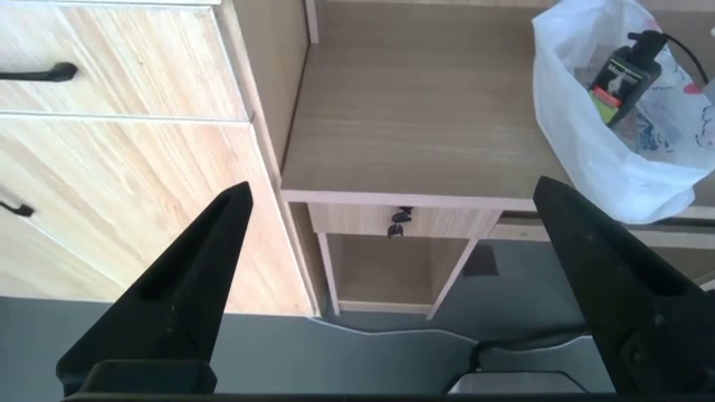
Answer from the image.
The distance between the camera and the spot at <205, 158> comes out to 47.2 centimetres.
The camera sees the spot at <331, 355> at a depth of 107.5 centimetres.
In this image, the depth of the spot at <29, 352> is roughly 110.7 centimetres.
The spot at <546, 286> has a depth from the camera of 118.9 centimetres.
The camera sees the spot at <421, 212> at a depth of 55.9 centimetres.
Of the spot at <103, 34> and the spot at <654, 122>, the one in front from the camera's view is the spot at <103, 34>.
